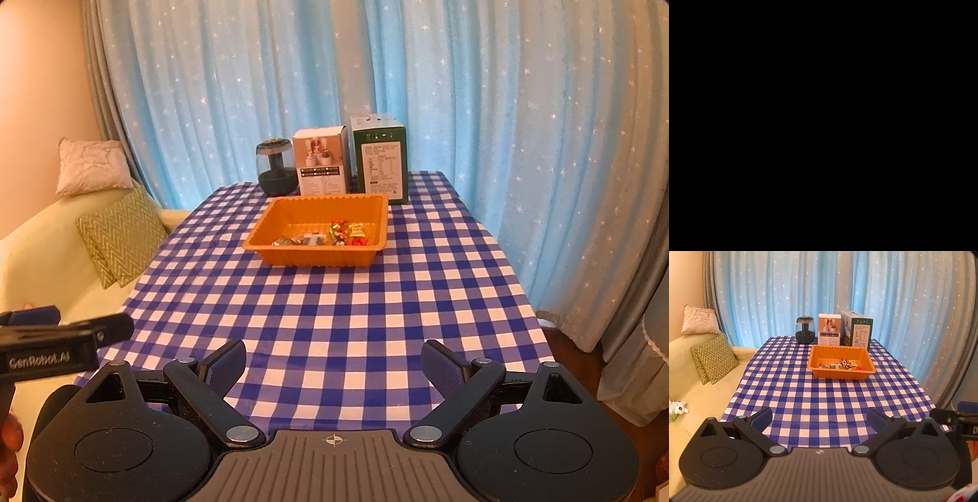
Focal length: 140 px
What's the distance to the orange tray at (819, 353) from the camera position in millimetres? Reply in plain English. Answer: The camera depth at the orange tray at (819, 353) is 733 mm.
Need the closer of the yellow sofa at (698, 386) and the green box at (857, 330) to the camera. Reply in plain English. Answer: Between the yellow sofa at (698, 386) and the green box at (857, 330), the lens is nearest to the green box.
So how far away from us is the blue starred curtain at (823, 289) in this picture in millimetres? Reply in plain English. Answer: The range from the camera to the blue starred curtain at (823, 289) is 1015 mm.
